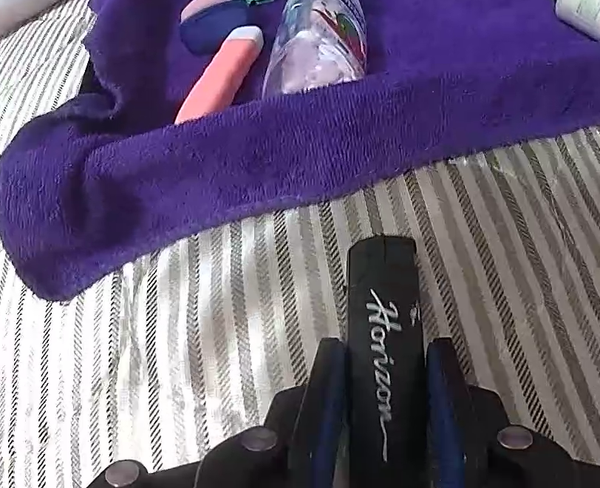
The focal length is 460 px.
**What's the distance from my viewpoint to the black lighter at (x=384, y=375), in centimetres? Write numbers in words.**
Eleven centimetres.

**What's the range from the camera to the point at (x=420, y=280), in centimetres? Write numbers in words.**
Thirteen centimetres.

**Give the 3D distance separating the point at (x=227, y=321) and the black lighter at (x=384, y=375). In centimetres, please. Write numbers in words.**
Five centimetres.

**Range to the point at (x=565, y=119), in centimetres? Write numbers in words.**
Fifteen centimetres.

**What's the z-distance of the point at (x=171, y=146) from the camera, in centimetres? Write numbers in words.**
Thirteen centimetres.

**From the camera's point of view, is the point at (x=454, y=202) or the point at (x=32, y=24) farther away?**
The point at (x=32, y=24).

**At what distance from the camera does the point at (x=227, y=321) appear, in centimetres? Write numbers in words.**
Fourteen centimetres.

